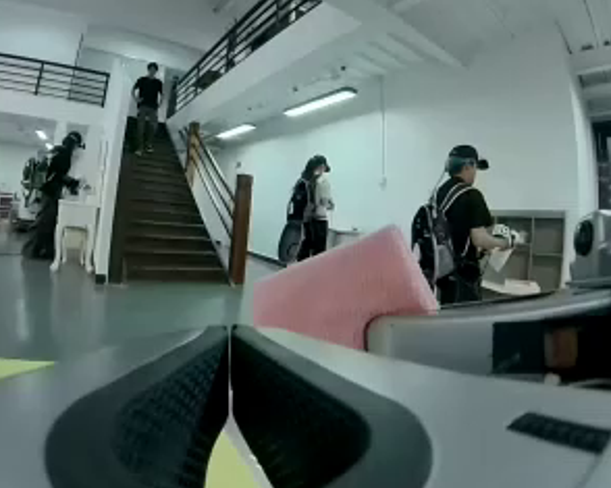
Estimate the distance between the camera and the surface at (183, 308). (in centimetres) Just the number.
263

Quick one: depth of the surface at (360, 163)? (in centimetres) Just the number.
377

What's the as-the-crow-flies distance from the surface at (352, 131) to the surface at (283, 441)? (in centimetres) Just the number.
406

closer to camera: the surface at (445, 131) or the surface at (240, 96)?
surface at (445, 131)

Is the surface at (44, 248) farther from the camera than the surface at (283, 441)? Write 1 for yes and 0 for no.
1

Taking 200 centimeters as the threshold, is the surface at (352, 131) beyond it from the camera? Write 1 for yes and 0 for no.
1

